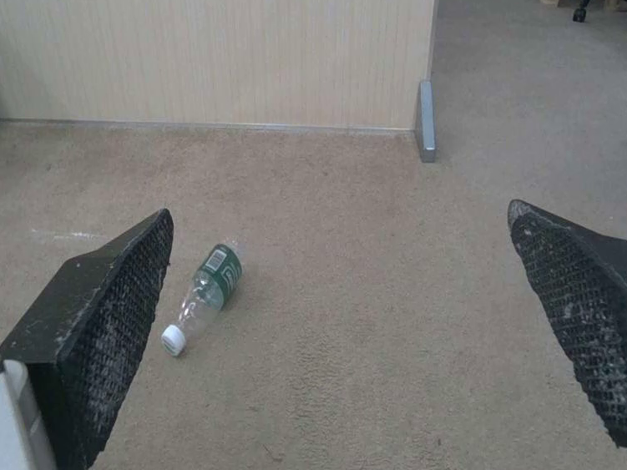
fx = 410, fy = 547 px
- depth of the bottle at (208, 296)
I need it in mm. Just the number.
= 636
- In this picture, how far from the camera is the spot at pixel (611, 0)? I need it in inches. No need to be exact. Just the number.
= 84
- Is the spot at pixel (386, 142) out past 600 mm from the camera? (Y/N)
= Y
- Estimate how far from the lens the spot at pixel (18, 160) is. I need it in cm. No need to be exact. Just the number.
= 100
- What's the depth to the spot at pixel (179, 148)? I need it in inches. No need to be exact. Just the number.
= 40
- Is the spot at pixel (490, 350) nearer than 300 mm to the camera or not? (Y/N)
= N
